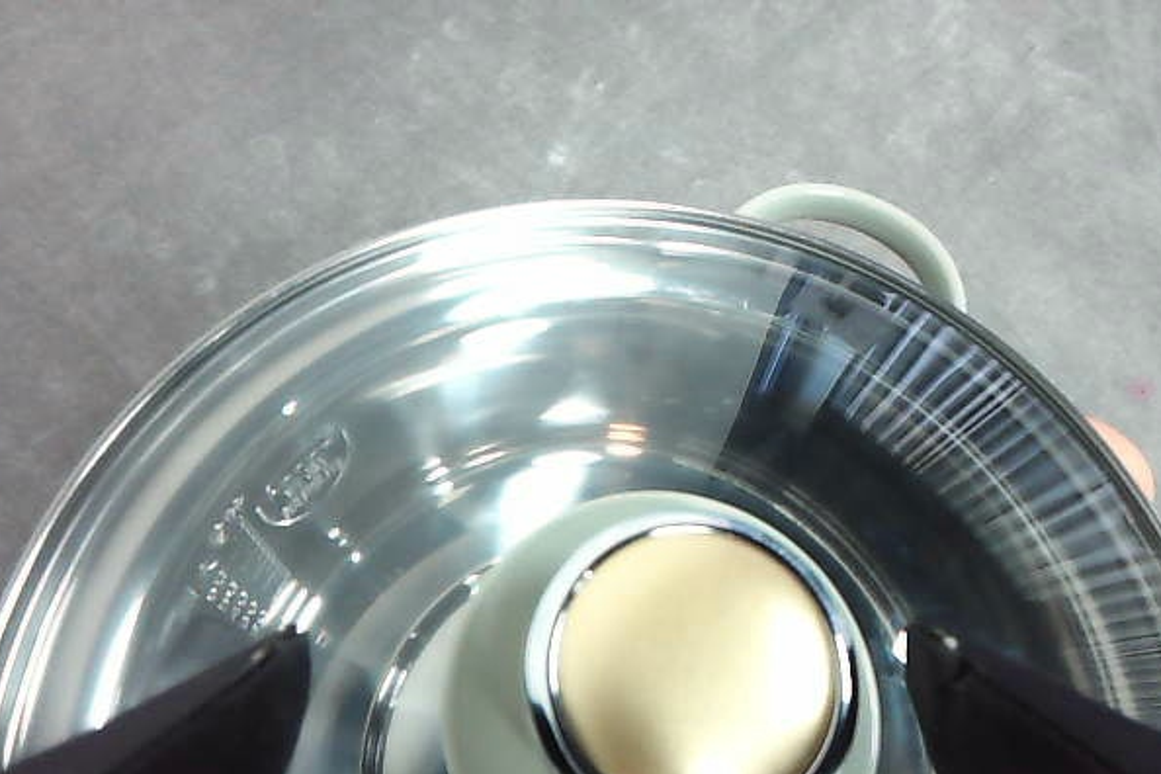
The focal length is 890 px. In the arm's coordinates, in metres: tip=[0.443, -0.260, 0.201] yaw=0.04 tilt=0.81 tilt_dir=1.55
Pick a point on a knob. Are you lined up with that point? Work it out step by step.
Knob: at (683, 675)
Going straight down, the gripper lands at: (608, 649)
Gap right in the picture ≈ 0.010 m
Gap up in the picture ≈ -0.005 m
Picture right, in the arm's axes = (cos(yaw), sin(yaw)) = (cos(0.04), sin(0.04)) = (0.999, 0.040)
Picture up, in the arm's axes = (-sin(yaw), cos(yaw)) = (-0.040, 0.999)
Move = gap right * picture right + gap up * picture up = 0.010 * (0.999, 0.040) + (-0.005) * (-0.040, 0.999) = (0.010, -0.005) m
Goal = tip + move = (0.443, -0.260) + (0.010, -0.005) = (0.453, -0.265) m
Distance to move = sqrt(0.010^2 + (-0.005)^2) = 0.011 m
Lined up (within 0.02 m)? 0.011 < 0.02, so yes
